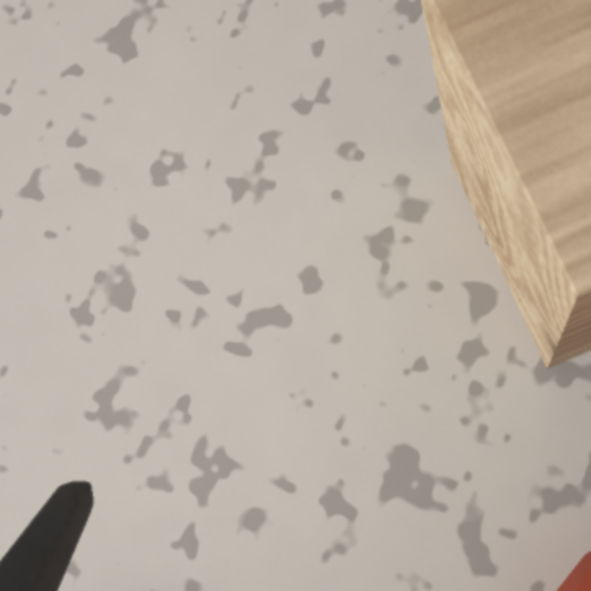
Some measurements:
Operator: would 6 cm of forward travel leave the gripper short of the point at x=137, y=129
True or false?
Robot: True.
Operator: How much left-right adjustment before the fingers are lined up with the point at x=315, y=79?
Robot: Left 2.0 cm.
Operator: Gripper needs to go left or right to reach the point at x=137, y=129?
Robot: Left.
